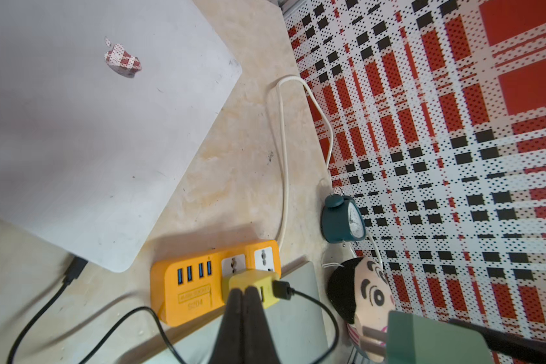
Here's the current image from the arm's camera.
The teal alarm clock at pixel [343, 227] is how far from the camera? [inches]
16.2 in

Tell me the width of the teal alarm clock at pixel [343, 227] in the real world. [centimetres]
8.3 cm

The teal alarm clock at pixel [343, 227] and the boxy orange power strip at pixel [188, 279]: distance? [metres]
0.321 m

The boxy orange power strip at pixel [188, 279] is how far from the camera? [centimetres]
19.9 cm

